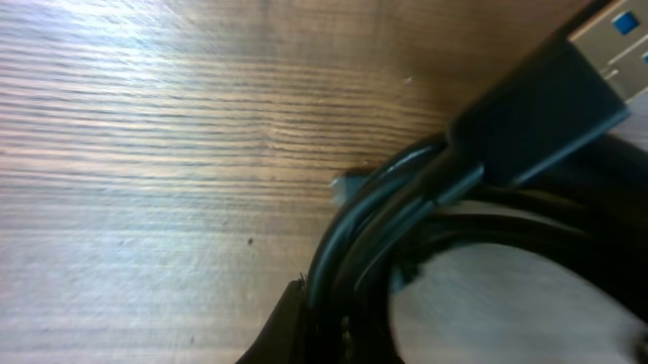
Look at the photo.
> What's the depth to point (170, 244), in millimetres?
133 millimetres.
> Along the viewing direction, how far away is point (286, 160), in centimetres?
12.2 centimetres.
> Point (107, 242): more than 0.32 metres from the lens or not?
No.
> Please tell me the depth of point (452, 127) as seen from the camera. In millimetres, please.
72 millimetres.
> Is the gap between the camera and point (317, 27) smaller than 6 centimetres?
No.
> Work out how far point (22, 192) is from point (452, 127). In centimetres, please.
14.9 centimetres.
